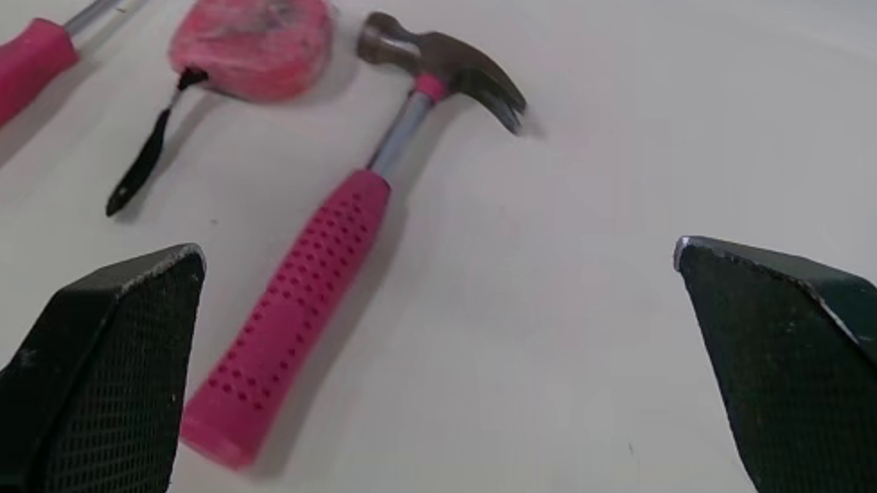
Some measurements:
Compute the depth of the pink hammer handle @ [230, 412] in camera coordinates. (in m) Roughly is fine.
0.18

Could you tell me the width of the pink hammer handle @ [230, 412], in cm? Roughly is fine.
2

